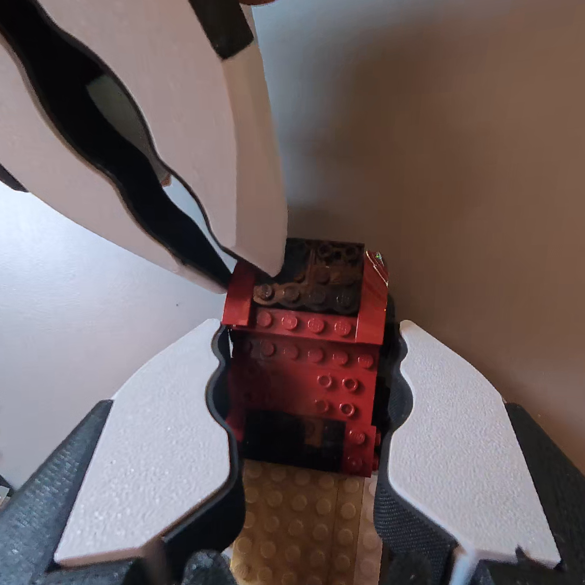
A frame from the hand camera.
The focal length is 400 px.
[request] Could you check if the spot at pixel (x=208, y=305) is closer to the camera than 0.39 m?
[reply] yes
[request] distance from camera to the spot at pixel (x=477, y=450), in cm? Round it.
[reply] 7
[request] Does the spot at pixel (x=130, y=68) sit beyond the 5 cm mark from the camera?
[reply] yes
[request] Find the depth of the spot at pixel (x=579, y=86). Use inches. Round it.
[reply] 6
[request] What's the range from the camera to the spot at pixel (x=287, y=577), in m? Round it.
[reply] 0.11
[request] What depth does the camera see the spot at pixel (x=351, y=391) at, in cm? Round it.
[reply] 12
